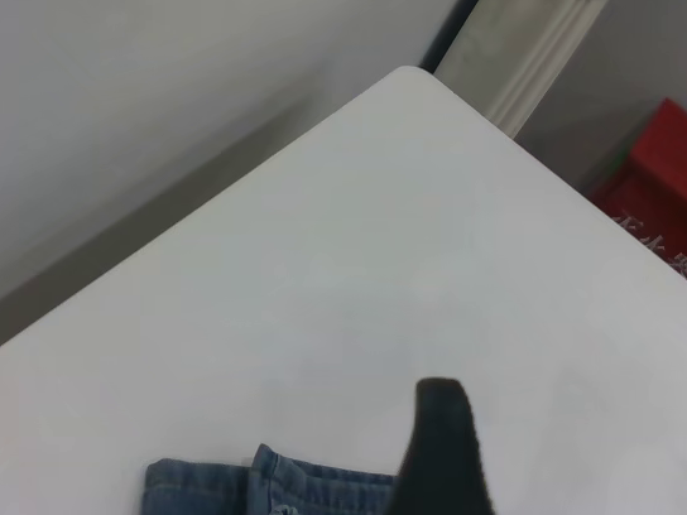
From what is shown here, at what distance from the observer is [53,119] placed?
19.50 inches

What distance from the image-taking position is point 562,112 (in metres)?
1.621

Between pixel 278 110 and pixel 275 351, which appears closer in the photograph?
pixel 275 351

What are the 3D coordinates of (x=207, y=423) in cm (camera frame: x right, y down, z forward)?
(-8.8, 10.8, 50.5)

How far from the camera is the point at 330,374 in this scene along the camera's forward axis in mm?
562

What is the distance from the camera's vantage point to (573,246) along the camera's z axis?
0.745 meters

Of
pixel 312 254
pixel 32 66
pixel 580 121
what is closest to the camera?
pixel 32 66

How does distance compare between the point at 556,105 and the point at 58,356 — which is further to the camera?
the point at 556,105

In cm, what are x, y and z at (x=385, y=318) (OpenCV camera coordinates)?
(3.4, 4.9, 61.1)

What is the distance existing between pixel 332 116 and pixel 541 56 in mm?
579

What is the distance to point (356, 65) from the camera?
91.3 centimetres

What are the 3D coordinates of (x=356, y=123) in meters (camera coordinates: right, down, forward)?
(0.013, -0.128, 0.736)

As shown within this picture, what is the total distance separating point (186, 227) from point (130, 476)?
0.654 ft

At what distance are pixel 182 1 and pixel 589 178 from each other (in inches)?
51.70

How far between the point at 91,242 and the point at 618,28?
1153 millimetres

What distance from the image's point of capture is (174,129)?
2.097 ft

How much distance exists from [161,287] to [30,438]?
13.8 centimetres

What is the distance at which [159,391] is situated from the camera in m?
0.507

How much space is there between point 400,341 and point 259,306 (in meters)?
0.115

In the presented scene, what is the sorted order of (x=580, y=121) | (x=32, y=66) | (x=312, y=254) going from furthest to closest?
(x=580, y=121), (x=312, y=254), (x=32, y=66)

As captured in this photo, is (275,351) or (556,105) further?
(556,105)

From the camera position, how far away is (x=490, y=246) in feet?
2.307

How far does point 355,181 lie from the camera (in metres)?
0.690
